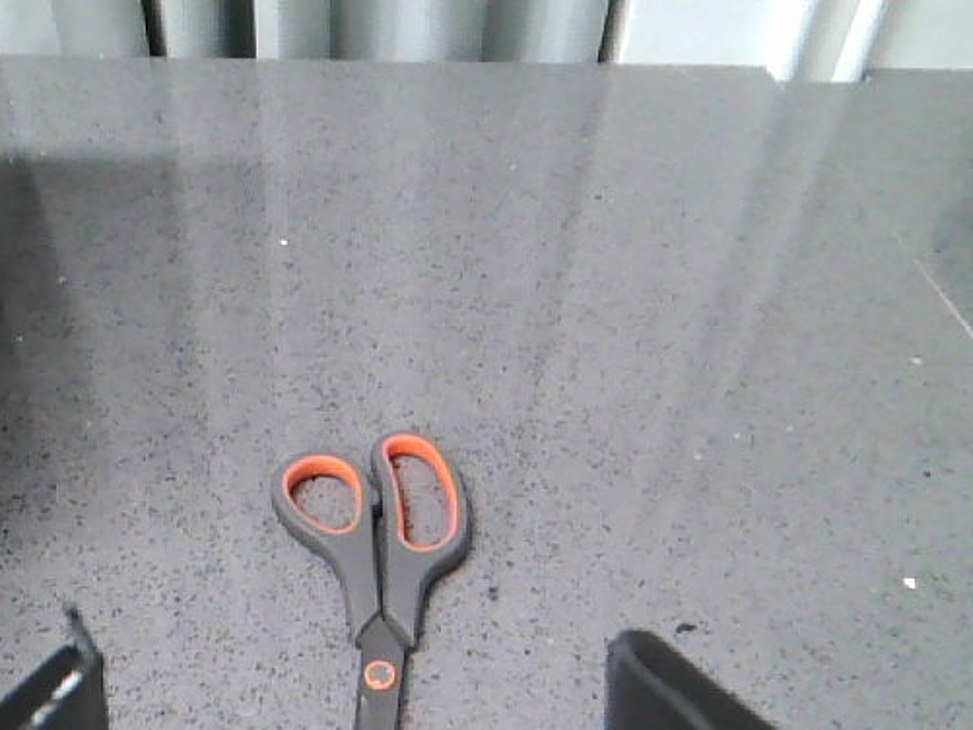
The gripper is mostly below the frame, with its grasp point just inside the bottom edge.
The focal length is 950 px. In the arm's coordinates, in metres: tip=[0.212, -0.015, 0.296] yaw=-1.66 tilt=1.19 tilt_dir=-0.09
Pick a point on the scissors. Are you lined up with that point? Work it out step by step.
Scissors: at (383, 571)
Where the gripper would land, going straight down: below the image
Gap right in the image: about 0.011 m
Gap up in the image: about 0.162 m
Image right, in the arm's axes = (cos(yaw), sin(yaw)) = (cos(-1.66), sin(-1.66)) = (-0.089, -0.996)
Image up, in the arm's axes = (-sin(yaw), cos(yaw)) = (0.996, -0.089)
Move = gap right * image right + gap up * image up = 0.011 * (-0.089, -0.996) + 0.162 * (0.996, -0.089) = (0.160, -0.025) m
Goal = tip + move = (0.212, -0.015) + (0.160, -0.025) = (0.372, -0.040) m
Distance to move = sqrt(0.160^2 + (-0.025)^2) = 0.162 m
Lined up (within 0.02 m)? 0.162 >= 0.02, so no
